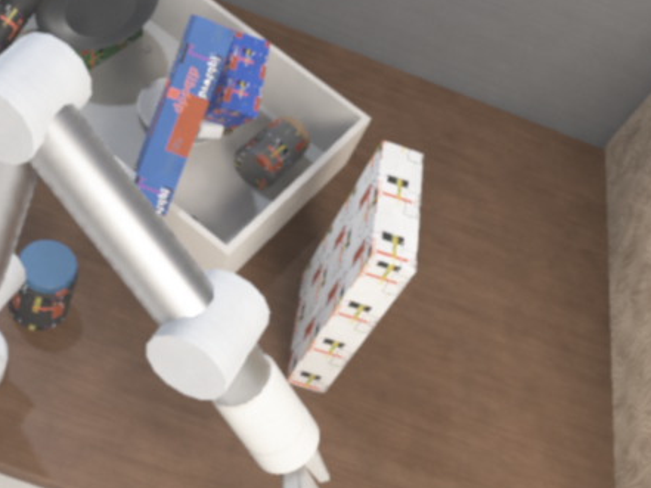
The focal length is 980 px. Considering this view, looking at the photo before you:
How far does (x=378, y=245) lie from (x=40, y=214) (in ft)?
1.779

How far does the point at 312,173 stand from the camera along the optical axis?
148.9 centimetres

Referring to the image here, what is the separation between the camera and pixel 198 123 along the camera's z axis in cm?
131.0

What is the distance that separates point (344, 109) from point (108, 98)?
39.1cm

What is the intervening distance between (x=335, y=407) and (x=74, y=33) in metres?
0.712

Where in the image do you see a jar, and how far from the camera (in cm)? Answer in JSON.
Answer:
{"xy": [272, 152], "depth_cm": 154.0}

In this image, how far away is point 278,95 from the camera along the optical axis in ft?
5.477

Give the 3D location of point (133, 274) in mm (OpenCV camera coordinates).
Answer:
(-170, 28, 863)

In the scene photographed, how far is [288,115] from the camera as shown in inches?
66.32

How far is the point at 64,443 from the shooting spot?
123.7 cm

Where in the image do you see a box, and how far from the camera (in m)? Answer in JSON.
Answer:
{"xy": [357, 267], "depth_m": 1.206}

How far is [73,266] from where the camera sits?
1.261 metres

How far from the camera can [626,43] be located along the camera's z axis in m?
1.791

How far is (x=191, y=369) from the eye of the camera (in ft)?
2.876

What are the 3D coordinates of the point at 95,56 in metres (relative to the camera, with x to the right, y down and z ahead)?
(-0.380, -0.310, 1.587)
